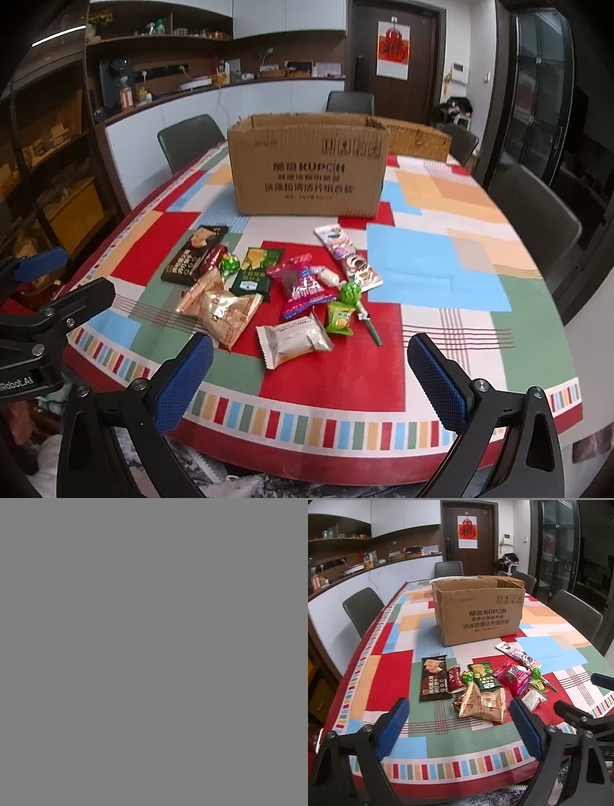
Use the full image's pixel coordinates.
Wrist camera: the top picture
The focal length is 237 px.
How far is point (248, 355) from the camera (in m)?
0.220
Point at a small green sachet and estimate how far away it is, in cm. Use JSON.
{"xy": [340, 318], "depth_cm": 23.5}
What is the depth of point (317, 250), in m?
0.332
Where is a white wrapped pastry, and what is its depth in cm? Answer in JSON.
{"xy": [294, 341], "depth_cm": 20.7}
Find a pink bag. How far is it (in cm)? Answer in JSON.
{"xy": [302, 289], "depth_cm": 25.0}
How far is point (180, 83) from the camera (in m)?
1.316
